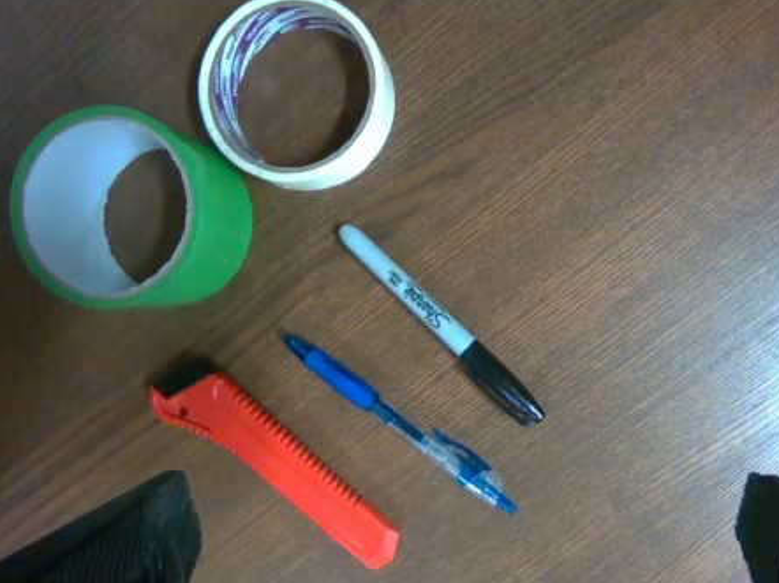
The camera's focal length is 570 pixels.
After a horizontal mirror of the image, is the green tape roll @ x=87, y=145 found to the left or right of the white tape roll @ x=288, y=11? right
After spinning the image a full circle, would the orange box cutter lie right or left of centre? left
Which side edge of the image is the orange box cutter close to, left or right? left
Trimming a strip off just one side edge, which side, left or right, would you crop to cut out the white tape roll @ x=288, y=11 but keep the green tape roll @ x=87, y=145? right
